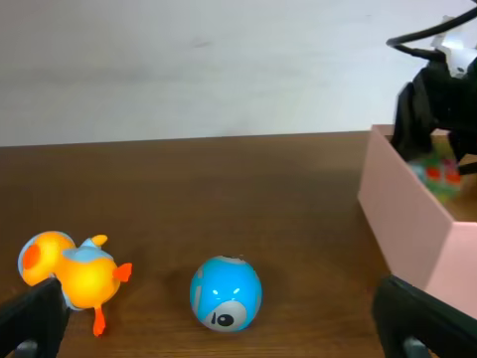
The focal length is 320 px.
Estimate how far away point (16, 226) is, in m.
0.41
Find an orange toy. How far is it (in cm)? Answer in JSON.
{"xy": [83, 268], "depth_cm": 27.2}
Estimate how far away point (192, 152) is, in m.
0.57
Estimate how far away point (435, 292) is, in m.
0.25
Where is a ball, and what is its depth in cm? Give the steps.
Location: (225, 282)
Opposite edges: (226, 257), (226, 331)
Size in pixels = 331 - 257 = 74 px
Physical size ≈ 5.6 cm
Distance from the camera = focal length · physical size / size in pixels = 320 · 5.6 / 74 = 24.2 cm
